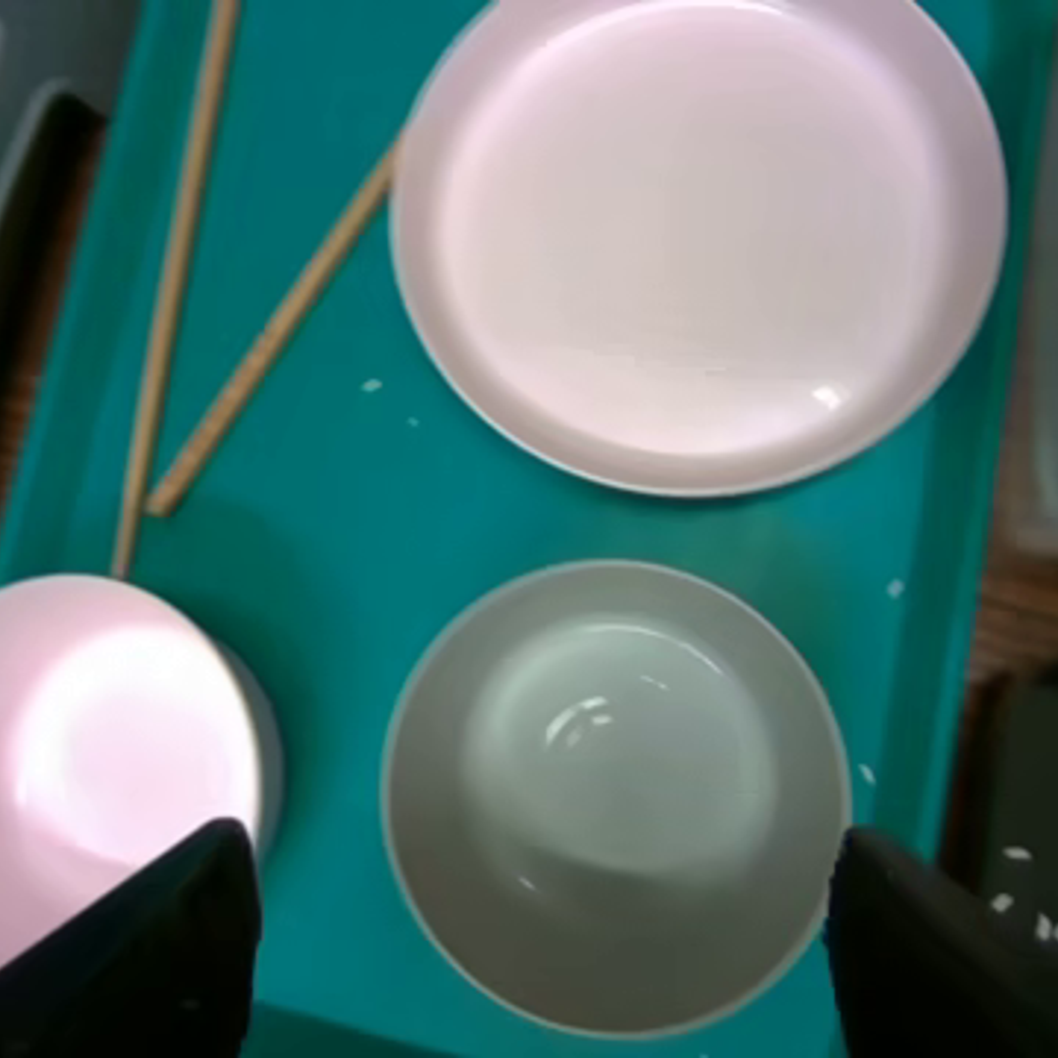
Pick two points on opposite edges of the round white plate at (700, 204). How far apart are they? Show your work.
Physical size ~ 18.3 cm
Opposite edges: (395, 248), (1000, 248)
Size in pixels = 1000 - 395 = 605 px
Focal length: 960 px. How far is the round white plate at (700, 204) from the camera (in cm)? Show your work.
Distance = focal length * physical size / size in pixels = 960 * 18.3 / 605 = 29.0 cm
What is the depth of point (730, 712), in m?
0.284
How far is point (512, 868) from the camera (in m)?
0.280
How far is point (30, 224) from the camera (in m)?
0.332
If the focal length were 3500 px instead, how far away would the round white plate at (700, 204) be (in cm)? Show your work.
Distance = focal length * physical size / size in pixels = 3500 * 18.3 / 605 = 105.9 cm
